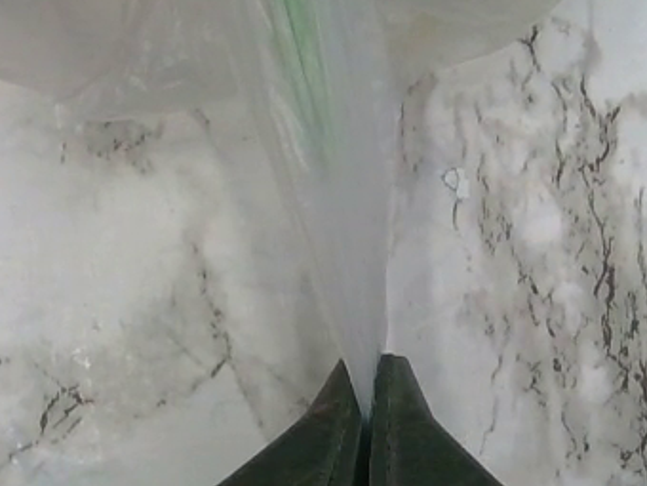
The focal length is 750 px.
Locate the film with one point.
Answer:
[332,178]

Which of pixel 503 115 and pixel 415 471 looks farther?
pixel 503 115

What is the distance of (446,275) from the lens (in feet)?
0.566

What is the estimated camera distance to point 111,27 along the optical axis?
0.167 metres

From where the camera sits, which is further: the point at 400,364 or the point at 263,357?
the point at 263,357

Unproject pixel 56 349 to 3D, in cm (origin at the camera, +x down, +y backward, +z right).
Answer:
(2.4, -17.2, -5.9)

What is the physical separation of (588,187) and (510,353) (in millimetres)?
44

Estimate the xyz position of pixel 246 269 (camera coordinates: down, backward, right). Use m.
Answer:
(0.006, -0.172, -0.017)

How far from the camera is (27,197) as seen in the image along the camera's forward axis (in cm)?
17.0

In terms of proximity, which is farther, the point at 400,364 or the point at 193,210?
the point at 193,210

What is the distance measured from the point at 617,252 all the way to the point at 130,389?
118 mm

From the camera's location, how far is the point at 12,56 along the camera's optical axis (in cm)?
16.7

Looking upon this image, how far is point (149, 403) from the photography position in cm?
17.3

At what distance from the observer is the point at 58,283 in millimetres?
171

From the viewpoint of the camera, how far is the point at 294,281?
6.77 inches

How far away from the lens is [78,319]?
0.563ft

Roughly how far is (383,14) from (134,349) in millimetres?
93

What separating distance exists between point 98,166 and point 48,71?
22 mm
